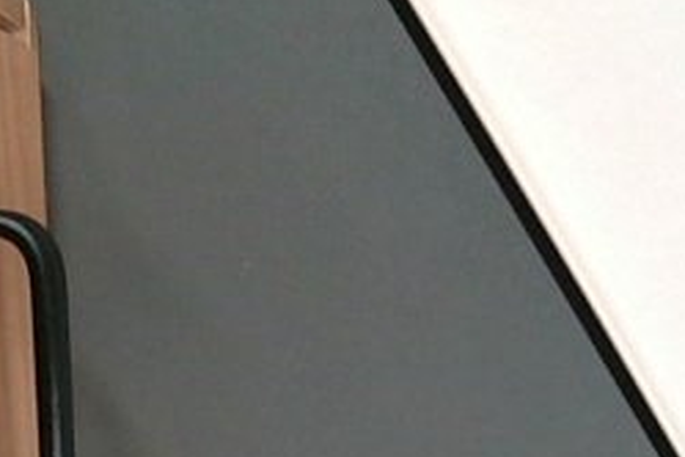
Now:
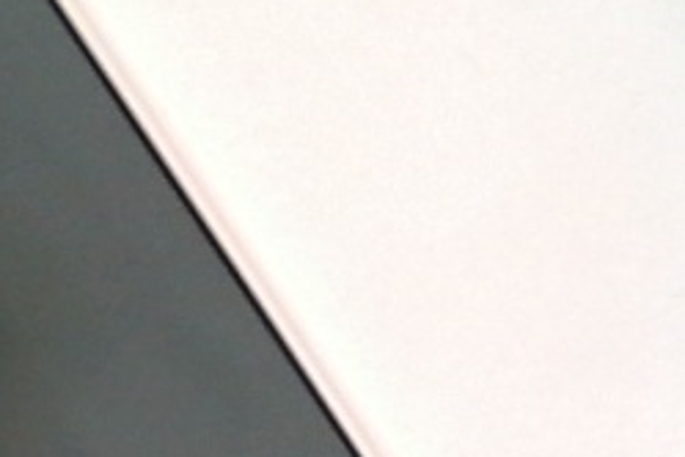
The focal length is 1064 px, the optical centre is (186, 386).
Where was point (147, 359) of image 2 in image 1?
[455, 342]
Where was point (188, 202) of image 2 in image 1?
[509, 189]
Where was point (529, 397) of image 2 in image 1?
out of view
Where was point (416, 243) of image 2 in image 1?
out of view
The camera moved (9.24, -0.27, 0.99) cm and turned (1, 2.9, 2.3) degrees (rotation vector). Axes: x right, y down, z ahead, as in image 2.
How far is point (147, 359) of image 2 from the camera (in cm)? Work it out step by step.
Match in image 1: (455, 342)
Lens distortion: small
With the camera's turn undone = (455, 342) rotated by (-1, -2.9, -2.3) degrees = (397, 351)
Shift in x = 397 - 147 = 250 px
Pixels from centre = 397 - 186 = 211 px
Depth = (focal length * move right - pixels from centre * move ahead) / shift = (1064 * 9.24 - 211 * 0.99) / 250 = (9831.36 - 208.89) / 250 = 9622.47 / 250 = 38.5 cm
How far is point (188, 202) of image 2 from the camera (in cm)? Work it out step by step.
Match in image 1: (509, 189)
Lens distortion: small
With the camera's turn undone = (509, 189) rotated by (-1, -2.9, -2.3) degrees = (443, 199)
Shift in x = 443 - 188 = 255 px
Pixels from centre = 443 - 186 = 257 px
Depth = (focal length * move right - pixels from centre * move ahead) / shift = (1064 * 9.24 - 257 * 0.99) / 255 = (9831.36 - 254.43) / 255 = 9576.93 / 255 = 37.6 cm
